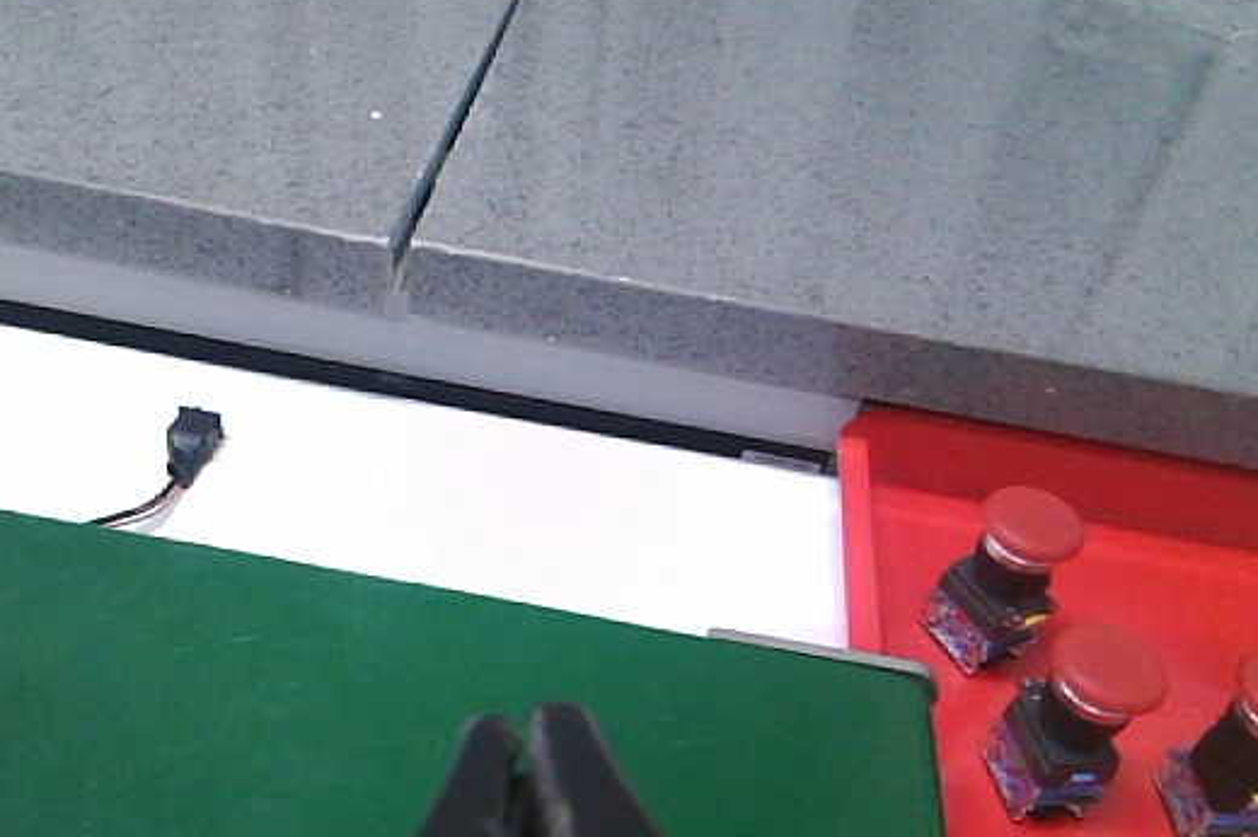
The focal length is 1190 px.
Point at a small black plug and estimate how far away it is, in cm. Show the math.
Position in the image: (197, 429)
Edge pixels: (169, 476), (209, 412)
Span in the image = √((209 - 169)² + (476 - 412)²) = 75 px
Real span ≈ 3.6 cm
Depth = focal length · real span / span in the image = 1190 · 3.6 / 75 = 57.1 cm
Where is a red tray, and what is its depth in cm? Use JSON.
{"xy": [1186, 562], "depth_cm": 55.6}
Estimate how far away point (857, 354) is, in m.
0.52
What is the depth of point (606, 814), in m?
0.09
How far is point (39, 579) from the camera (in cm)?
40.0
